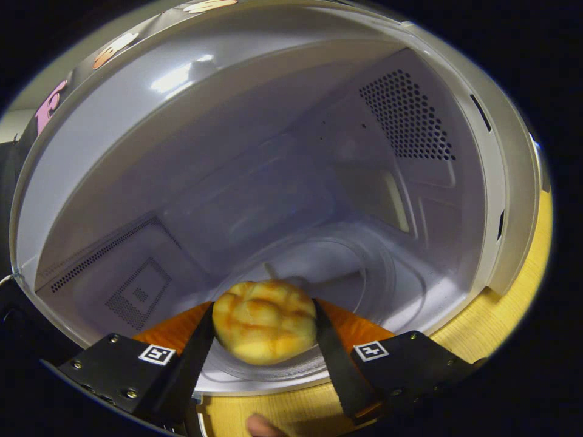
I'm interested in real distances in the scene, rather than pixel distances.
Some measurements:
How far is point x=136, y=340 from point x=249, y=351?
Somewhere around 63 mm.
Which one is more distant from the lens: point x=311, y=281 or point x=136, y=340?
Point x=311, y=281 is further away.
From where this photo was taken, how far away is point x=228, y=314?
Roughly 108 mm from the viewpoint.
